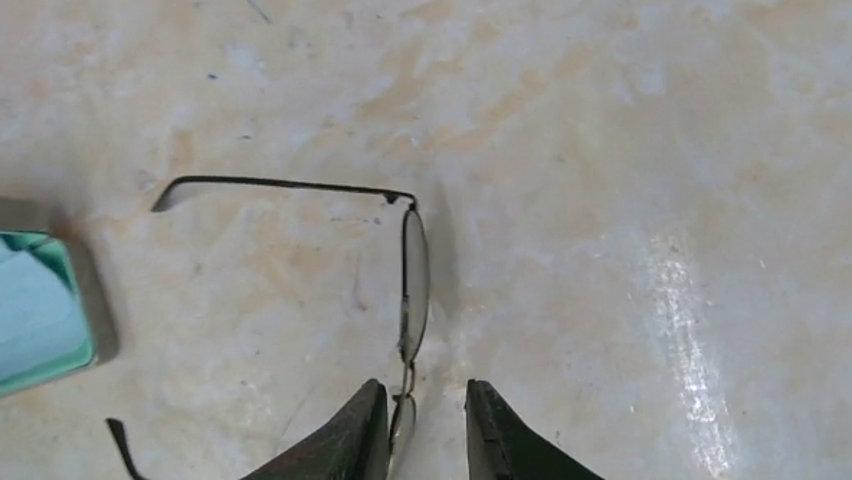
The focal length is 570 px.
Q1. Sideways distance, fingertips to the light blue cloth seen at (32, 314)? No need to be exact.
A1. 212mm left

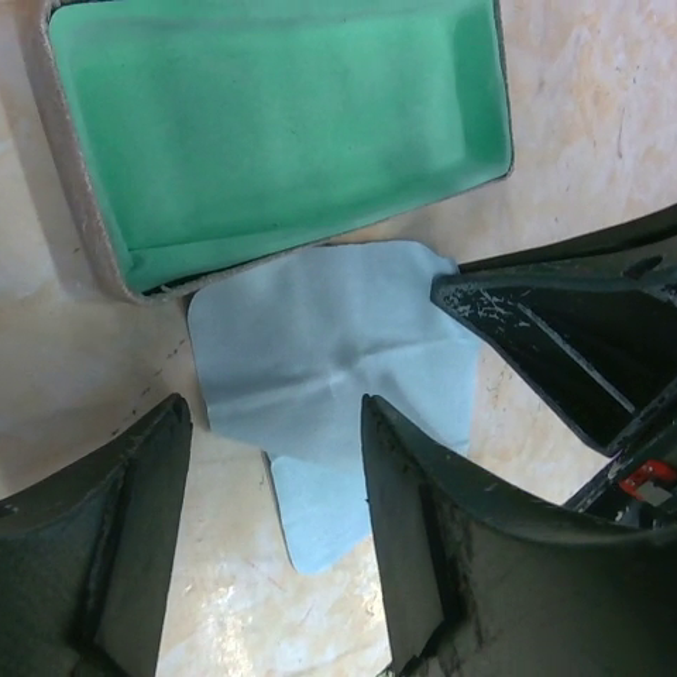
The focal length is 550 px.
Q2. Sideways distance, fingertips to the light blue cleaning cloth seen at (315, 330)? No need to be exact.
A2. 13mm right

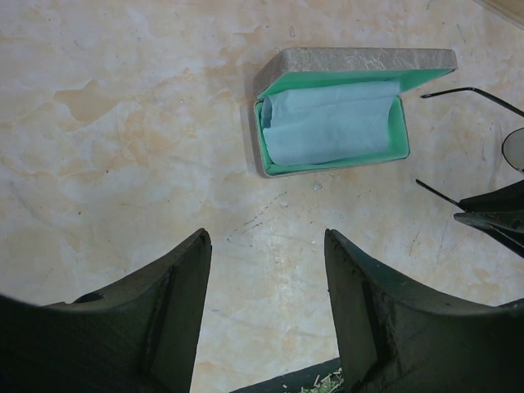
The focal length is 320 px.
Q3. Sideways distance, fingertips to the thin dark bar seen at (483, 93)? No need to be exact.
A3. 261mm right

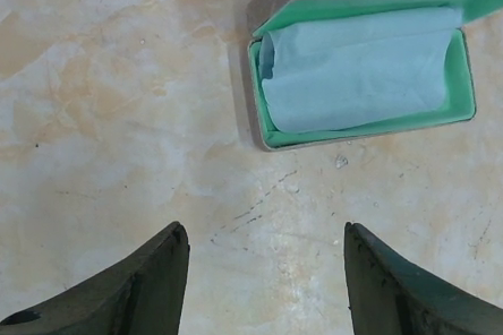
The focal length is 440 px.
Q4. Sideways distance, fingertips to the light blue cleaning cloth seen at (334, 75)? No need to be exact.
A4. 42mm right

